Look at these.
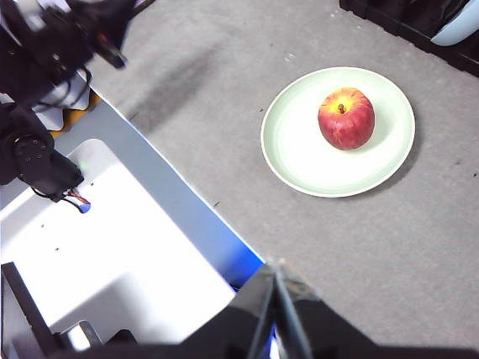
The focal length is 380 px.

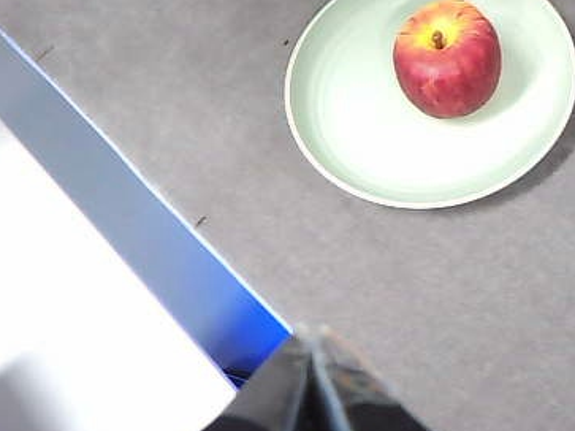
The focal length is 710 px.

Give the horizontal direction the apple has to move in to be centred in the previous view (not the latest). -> left
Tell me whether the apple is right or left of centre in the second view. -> right
